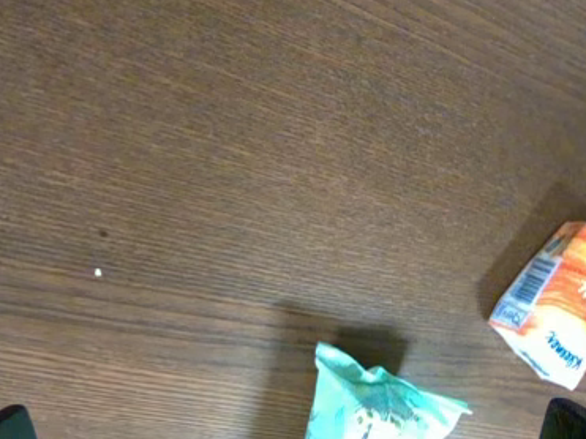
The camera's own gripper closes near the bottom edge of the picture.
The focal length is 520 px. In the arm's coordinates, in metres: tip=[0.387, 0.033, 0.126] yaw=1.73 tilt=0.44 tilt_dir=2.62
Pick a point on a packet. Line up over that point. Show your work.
Packet: pixel (577, 289)
Where the gripper would land: (199, 290)
Error right in the picture ≈ 0.186 m
Error up in the picture ≈ -0.003 m
Picture right, in the arm's axes = (cos(yaw), sin(yaw)) = (cos(1.73), sin(1.73)) = (-0.159, 0.987)
Picture up, in the arm's axes = (-sin(yaw), cos(yaw)) = (-0.987, -0.159)
Move = error right × picture right + error up × picture up = 0.186 × (-0.159, 0.987) + (-0.003) × (-0.987, -0.159) = (-0.027, 0.184) m
Target = tip + move = (0.387, 0.033) + (-0.027, 0.184) = (0.360, 0.217) m
Length of the move = √((-0.027)² + 0.184²) = 0.186 m
Lined up already (within 0.02 m)? 0.186 ≥ 0.02, so no
